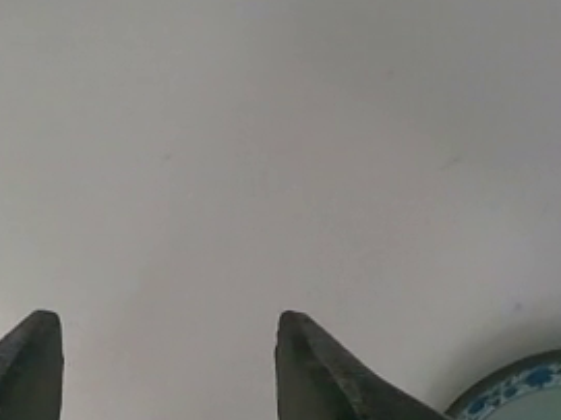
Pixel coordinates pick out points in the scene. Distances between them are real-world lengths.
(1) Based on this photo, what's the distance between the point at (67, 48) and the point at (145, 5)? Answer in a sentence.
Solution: It comes to 1.4 inches.
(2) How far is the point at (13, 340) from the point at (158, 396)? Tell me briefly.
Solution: Roughly 9.3 inches.
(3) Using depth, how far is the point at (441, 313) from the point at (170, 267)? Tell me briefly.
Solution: Around 4.8 inches.
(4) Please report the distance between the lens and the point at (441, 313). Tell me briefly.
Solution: About 14.4 inches.
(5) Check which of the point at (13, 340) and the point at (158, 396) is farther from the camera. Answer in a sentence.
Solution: The point at (158, 396) is farther.
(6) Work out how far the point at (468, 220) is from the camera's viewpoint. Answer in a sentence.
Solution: The camera is 14.3 inches from the point at (468, 220).
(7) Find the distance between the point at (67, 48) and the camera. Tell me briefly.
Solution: Looks like 12.7 inches.
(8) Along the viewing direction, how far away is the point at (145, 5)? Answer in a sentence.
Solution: That's 12.9 inches.
